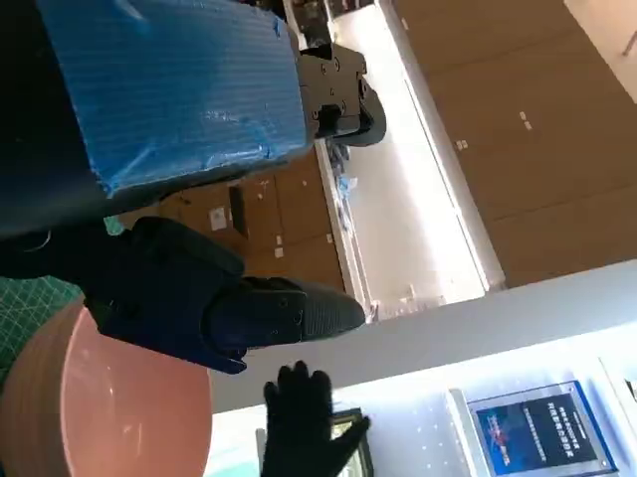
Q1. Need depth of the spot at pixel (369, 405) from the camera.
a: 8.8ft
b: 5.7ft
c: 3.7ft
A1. c

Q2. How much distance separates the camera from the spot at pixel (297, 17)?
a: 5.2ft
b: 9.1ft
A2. b

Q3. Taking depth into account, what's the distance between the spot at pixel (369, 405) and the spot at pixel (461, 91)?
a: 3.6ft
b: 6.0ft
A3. b

